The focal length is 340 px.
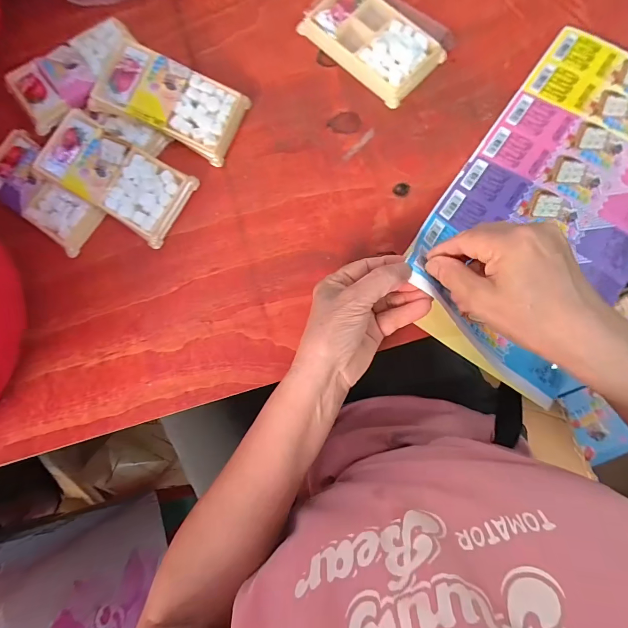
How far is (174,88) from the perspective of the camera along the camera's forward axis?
0.328 meters

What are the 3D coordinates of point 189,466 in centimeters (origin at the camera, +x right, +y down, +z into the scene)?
(-14.0, 17.2, 38.2)

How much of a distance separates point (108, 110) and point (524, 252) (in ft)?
1.262

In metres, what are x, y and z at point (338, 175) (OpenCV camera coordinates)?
(0.025, -0.137, 0.338)

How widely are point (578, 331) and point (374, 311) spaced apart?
143 millimetres

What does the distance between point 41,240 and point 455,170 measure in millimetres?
411

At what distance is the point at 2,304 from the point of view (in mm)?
301

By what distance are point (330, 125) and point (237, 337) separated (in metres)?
0.232

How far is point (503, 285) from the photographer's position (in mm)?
212

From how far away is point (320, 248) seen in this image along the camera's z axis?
33.0cm

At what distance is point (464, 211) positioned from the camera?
1.043 feet

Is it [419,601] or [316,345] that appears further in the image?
[316,345]

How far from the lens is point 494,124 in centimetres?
33.3

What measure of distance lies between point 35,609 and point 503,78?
2.340ft

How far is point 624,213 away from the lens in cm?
30.0

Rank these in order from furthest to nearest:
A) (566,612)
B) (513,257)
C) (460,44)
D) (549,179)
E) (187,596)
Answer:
(460,44) → (549,179) → (187,596) → (513,257) → (566,612)

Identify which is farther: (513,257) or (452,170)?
(452,170)

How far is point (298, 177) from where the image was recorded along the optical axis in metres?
0.338

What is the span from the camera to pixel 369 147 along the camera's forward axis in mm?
341

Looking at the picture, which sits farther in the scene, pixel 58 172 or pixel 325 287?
pixel 58 172

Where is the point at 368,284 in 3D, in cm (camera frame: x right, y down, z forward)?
(4.1, -2.2, 25.3)

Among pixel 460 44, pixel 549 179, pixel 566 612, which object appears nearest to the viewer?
pixel 566 612

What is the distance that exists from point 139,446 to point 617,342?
929mm
